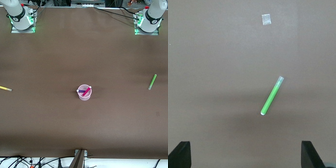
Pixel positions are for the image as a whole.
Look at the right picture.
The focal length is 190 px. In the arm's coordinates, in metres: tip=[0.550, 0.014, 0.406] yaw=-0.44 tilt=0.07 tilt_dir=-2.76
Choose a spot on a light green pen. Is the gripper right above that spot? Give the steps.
Light green pen: pixel (272, 95)
Where the gripper would land: (261, 75)
Gap right in the picture ≈ 0.032 m
Gap up in the picture ≈ -0.058 m
Picture right, in the arm's axes = (cos(yaw), sin(yaw)) = (cos(-0.44), sin(-0.44)) = (0.905, -0.426)
Picture up, in the arm's axes = (-sin(yaw), cos(yaw)) = (0.426, 0.905)
Move = gap right × picture right + gap up × picture up = 0.032 × (0.905, -0.426) + (-0.058) × (0.426, 0.905) = (0.004, -0.066) m
Target = tip + move = (0.550, 0.014) + (0.004, -0.066) = (0.554, -0.052) m
Length of the move = √(0.004² + (-0.066)²) = 0.066 m
Lined up (within 0.02 m)? 0.066 ≥ 0.02, so no
